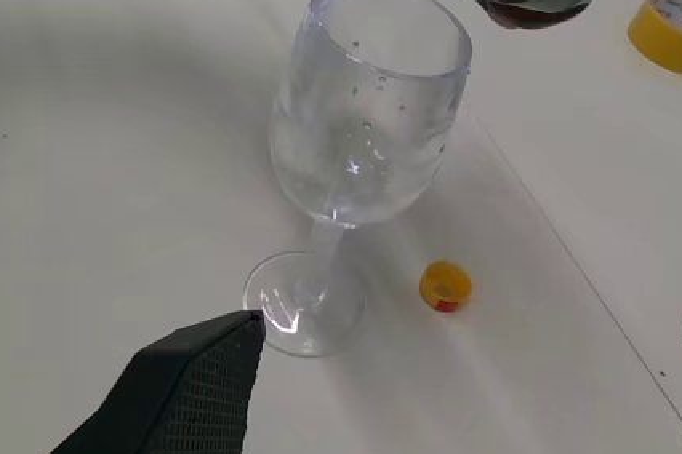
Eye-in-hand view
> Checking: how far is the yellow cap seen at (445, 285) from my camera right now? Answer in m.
0.370 m
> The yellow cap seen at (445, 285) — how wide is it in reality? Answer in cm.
3.0 cm
